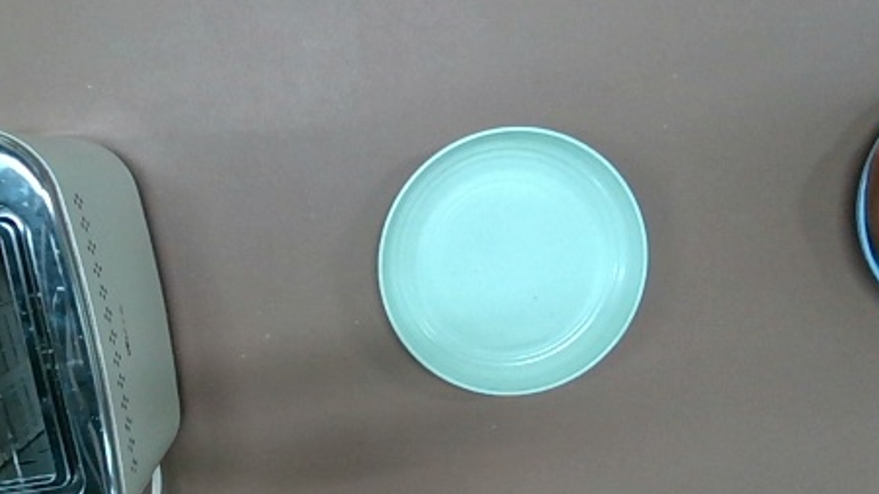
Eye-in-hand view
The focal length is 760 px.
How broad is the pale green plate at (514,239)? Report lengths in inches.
Around 7.8 inches.

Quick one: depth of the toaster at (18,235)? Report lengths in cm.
Around 39.3 centimeters.

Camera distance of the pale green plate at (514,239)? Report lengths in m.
Around 0.571 meters.

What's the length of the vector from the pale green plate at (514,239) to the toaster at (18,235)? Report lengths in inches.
Around 13.7 inches.

